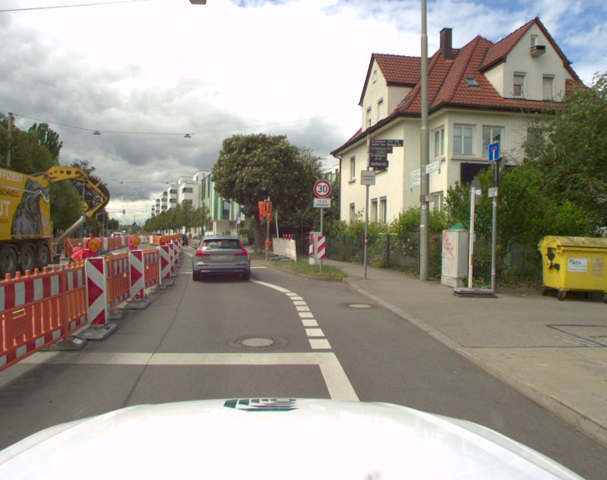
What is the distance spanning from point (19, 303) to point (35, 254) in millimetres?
13442

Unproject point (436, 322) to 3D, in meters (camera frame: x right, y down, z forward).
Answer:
(2.09, 1.30, 7.44)

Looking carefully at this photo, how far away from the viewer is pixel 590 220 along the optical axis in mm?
13302

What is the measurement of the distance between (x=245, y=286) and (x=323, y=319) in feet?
16.5

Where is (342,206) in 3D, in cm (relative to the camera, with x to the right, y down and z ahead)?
(260, -242, 3233)

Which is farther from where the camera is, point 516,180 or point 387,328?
point 516,180

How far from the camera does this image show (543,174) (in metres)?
13.6

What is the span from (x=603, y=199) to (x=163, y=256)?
12.6m

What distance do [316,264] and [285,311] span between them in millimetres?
8423

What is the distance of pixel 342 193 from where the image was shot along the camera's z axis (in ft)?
106

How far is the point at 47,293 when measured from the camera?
205 inches

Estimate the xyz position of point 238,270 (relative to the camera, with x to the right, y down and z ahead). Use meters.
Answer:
(-2.01, 0.88, 13.13)

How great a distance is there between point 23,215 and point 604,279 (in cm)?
1737

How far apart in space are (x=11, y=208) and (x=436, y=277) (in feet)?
46.1

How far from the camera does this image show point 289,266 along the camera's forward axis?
56.3ft

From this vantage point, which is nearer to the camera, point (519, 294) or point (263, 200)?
point (519, 294)

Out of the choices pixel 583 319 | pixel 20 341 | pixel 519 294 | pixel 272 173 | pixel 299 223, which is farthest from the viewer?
pixel 299 223

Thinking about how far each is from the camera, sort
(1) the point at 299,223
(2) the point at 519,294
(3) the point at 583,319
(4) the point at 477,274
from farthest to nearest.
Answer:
(1) the point at 299,223 → (4) the point at 477,274 → (2) the point at 519,294 → (3) the point at 583,319

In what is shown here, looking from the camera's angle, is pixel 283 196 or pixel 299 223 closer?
pixel 283 196

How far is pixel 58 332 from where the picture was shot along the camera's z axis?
17.9 feet

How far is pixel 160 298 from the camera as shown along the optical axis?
971 centimetres

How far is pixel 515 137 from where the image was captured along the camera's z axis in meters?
22.5

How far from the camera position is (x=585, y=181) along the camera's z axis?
12058 millimetres
